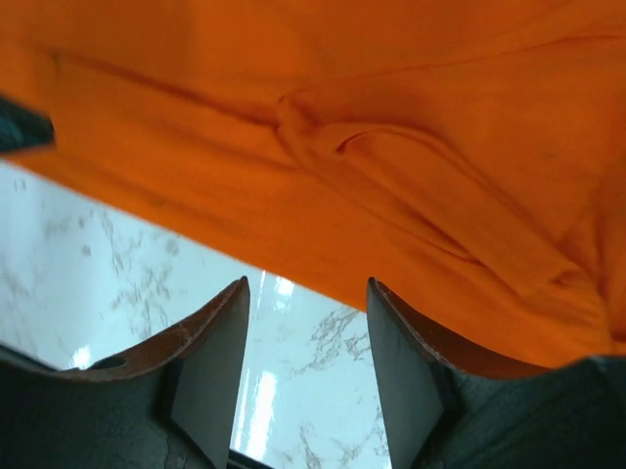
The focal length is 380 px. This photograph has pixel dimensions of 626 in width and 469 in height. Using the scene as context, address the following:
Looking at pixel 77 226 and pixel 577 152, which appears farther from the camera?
pixel 77 226

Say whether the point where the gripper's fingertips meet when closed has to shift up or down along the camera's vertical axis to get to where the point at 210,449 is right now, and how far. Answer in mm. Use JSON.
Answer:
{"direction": "down", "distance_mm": 32}

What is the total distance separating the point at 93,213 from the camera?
1.065 feet

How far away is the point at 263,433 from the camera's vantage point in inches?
12.59

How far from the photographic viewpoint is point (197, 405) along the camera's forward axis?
0.082m

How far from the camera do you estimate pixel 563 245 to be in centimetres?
20.8

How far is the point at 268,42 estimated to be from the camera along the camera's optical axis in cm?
23.8

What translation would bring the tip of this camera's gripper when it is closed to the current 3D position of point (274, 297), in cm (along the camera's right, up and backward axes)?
(-2.6, -2.6, -13.8)

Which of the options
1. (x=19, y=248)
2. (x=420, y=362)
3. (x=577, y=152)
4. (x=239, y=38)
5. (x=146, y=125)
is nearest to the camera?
(x=420, y=362)

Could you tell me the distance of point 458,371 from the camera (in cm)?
6.3

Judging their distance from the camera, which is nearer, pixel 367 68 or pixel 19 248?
pixel 367 68

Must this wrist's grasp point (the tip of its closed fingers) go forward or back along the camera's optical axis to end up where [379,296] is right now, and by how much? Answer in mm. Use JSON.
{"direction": "back", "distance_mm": 23}

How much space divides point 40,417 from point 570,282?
239 mm

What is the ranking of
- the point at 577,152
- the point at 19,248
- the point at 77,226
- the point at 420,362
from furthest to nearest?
the point at 19,248 > the point at 77,226 > the point at 577,152 > the point at 420,362

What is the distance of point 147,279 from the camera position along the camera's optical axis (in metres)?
0.322

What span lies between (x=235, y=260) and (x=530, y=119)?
0.211 m

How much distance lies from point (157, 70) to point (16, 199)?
202 millimetres

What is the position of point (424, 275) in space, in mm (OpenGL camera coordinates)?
(71, -25, -239)

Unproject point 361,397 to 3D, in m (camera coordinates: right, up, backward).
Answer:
(0.037, -0.120, -0.282)

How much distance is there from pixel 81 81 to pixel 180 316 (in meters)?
0.201

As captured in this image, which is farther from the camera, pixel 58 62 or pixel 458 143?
pixel 58 62

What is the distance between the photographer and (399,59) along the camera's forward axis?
216 mm

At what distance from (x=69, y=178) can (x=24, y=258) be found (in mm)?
111

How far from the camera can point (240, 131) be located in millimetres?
257

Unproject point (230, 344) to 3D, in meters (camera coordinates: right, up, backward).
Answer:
(-0.024, -0.033, -0.114)

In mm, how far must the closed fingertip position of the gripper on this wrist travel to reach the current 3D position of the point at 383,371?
46
